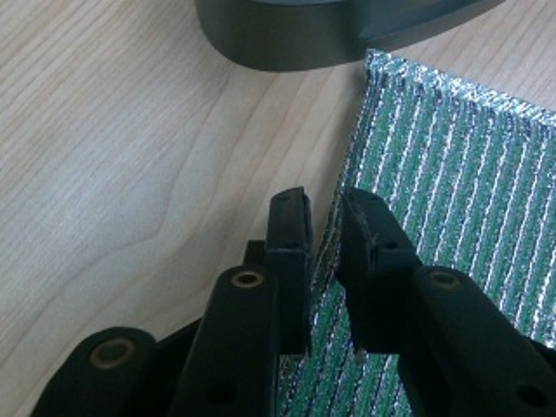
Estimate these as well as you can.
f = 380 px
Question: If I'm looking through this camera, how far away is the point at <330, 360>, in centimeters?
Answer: 10.8 centimeters.

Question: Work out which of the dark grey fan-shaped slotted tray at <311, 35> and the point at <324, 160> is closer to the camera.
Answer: The dark grey fan-shaped slotted tray at <311, 35>.

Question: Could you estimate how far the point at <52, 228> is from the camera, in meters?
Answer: 0.130 meters.

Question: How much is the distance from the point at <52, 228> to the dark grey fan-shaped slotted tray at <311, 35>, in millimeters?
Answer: 106 millimeters.

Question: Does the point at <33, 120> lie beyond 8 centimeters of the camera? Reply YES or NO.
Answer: YES.

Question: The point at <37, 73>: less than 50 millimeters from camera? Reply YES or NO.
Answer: NO.

